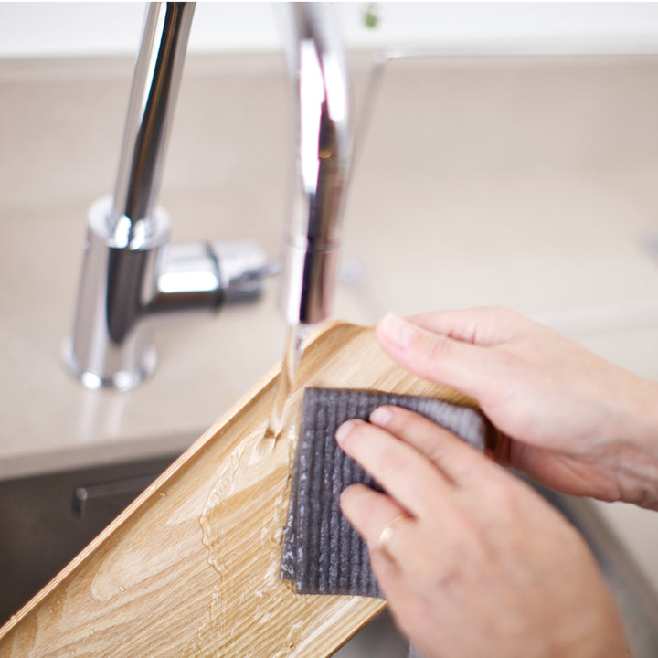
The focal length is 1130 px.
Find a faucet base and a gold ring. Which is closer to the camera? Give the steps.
Faucet base: pixel (116, 377), depth: about 68.7 cm
Gold ring: pixel (389, 533), depth: about 53.7 cm
Depths: 53.7 < 68.7
Closer: gold ring
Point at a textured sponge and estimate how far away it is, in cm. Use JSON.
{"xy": [335, 471], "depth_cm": 57.6}
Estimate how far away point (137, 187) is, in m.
0.613
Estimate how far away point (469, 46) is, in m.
0.872
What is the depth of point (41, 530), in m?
0.669
